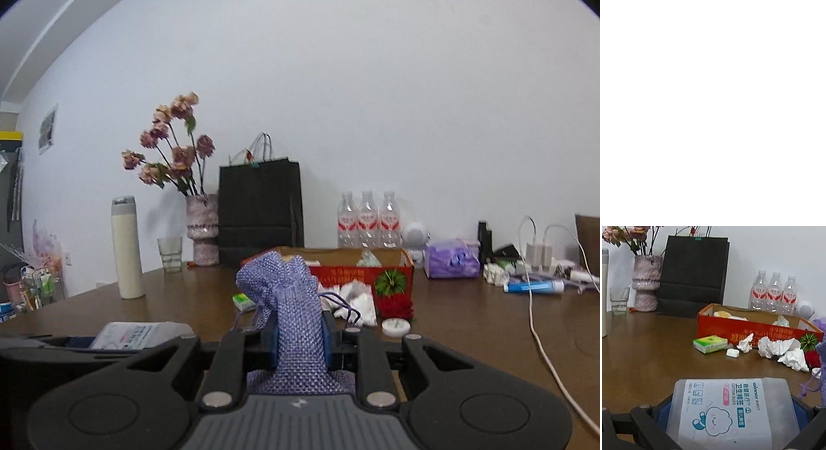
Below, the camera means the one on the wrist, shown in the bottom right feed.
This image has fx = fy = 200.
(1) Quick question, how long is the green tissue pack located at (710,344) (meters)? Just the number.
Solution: 0.076
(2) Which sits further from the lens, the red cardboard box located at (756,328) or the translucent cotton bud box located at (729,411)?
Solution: red cardboard box
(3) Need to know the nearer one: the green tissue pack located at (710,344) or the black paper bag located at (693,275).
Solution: green tissue pack
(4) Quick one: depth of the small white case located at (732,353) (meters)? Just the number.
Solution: 0.439
